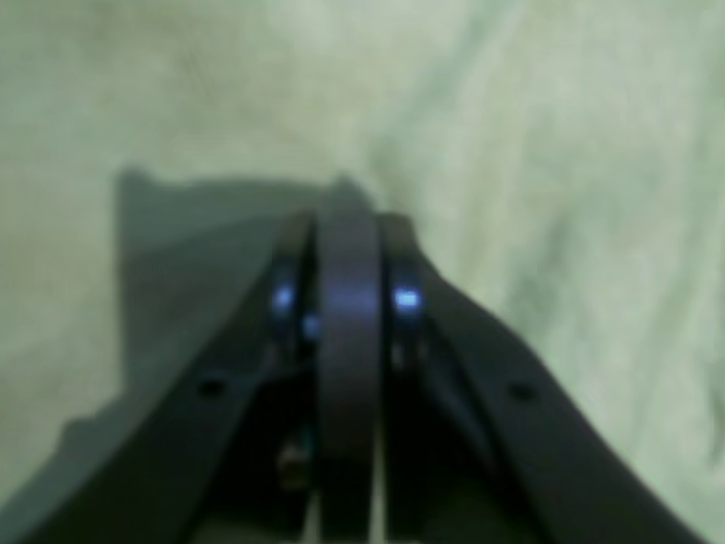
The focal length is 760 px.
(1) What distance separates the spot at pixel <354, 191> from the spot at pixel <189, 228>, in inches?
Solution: 1.1 in
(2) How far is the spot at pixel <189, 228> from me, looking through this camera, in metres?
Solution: 0.118 m
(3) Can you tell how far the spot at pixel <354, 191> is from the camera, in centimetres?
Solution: 12.4 cm
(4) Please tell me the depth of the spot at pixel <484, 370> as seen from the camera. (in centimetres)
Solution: 8.4 cm
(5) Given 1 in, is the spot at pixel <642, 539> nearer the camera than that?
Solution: No
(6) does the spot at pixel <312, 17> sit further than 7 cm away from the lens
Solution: Yes
